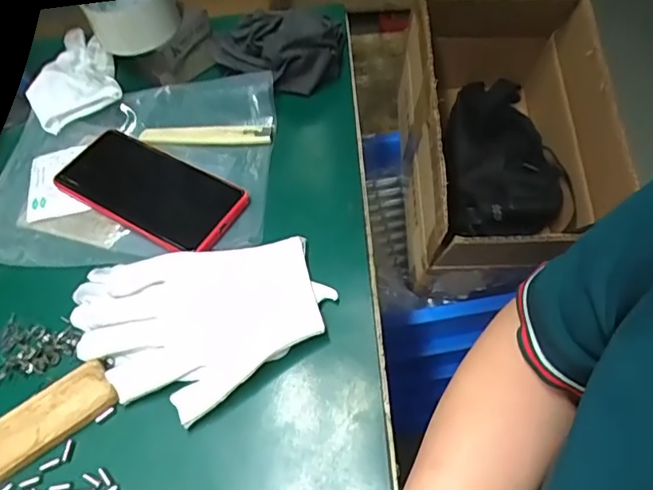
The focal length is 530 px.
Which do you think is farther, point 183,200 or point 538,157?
point 538,157

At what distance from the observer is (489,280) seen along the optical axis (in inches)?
24.44

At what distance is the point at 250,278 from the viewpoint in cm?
38.6

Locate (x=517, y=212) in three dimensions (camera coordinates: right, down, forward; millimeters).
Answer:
(233, -39, 652)

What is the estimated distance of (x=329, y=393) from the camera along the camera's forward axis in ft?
1.145

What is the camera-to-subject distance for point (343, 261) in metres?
0.403

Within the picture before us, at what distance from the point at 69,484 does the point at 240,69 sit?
0.379 metres

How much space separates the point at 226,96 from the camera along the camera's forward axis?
492 millimetres

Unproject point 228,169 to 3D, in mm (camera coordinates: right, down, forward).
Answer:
(-87, -66, 469)

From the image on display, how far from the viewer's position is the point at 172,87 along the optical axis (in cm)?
50.2

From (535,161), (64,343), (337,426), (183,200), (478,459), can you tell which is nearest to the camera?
(478,459)

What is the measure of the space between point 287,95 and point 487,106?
1.167 ft

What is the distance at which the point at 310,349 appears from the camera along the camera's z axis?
366 millimetres

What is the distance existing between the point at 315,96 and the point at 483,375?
0.316 meters

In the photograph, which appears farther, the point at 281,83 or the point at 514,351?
the point at 281,83

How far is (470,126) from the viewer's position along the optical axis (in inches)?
26.56

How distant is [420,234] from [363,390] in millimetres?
307

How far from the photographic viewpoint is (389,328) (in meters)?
0.641

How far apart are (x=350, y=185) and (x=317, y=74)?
128mm

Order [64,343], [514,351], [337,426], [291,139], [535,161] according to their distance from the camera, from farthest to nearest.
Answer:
[535,161], [291,139], [64,343], [337,426], [514,351]

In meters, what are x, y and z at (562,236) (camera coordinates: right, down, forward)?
(0.217, -0.008, 0.489)

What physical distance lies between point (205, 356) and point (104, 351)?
7.5 cm

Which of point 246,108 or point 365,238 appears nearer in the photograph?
point 365,238
